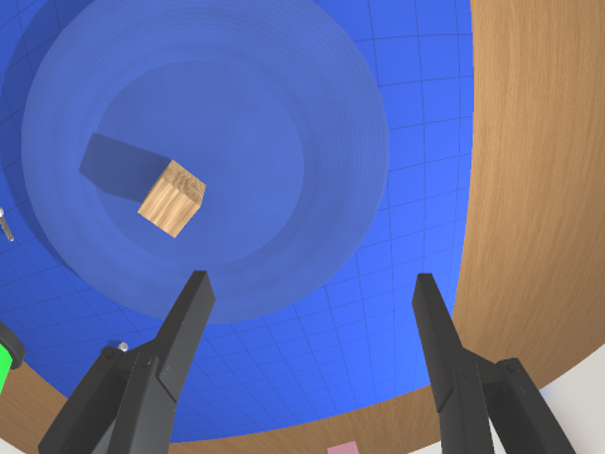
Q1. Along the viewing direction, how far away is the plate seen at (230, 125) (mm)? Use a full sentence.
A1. The picture puts the plate seen at (230, 125) at a depth of 184 millimetres.

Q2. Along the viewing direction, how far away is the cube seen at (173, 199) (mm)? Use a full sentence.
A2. The picture puts the cube seen at (173, 199) at a depth of 174 millimetres.

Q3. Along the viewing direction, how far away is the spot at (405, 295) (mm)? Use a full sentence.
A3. The picture puts the spot at (405, 295) at a depth of 301 millimetres.

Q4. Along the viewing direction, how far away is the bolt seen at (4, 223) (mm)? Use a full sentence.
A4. The picture puts the bolt seen at (4, 223) at a depth of 183 millimetres.

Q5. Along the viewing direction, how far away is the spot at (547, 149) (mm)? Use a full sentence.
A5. The picture puts the spot at (547, 149) at a depth of 1035 millimetres.

